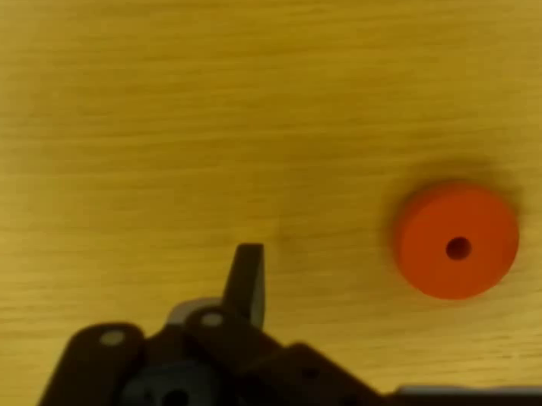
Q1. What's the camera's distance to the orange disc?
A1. 17.1 cm

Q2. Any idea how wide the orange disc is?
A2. 3.7 cm

